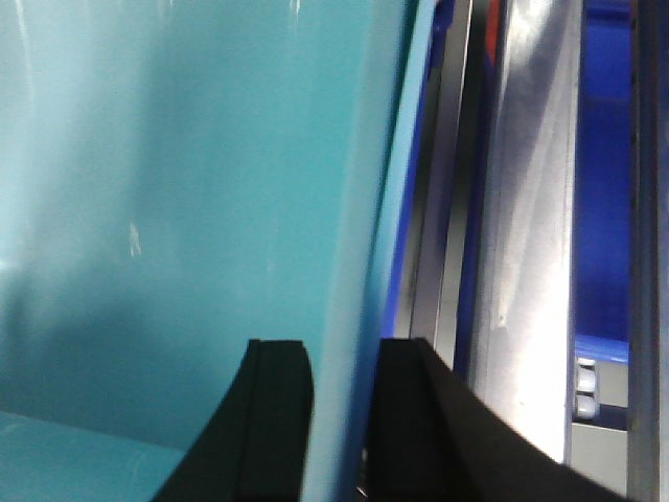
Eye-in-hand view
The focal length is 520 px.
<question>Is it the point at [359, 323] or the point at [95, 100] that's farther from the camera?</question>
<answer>point at [95, 100]</answer>
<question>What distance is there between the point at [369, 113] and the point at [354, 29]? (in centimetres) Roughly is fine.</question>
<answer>10</answer>
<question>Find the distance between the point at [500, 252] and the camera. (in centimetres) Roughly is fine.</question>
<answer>21</answer>
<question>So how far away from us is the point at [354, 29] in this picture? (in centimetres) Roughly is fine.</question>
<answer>21</answer>
